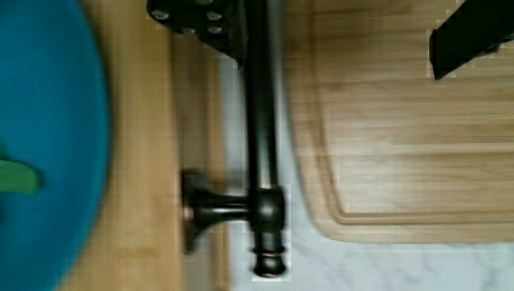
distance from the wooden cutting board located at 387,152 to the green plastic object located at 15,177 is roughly 250mm
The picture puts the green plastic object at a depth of 195mm.
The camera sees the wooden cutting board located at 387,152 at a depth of 298mm.
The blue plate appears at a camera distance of 199mm.
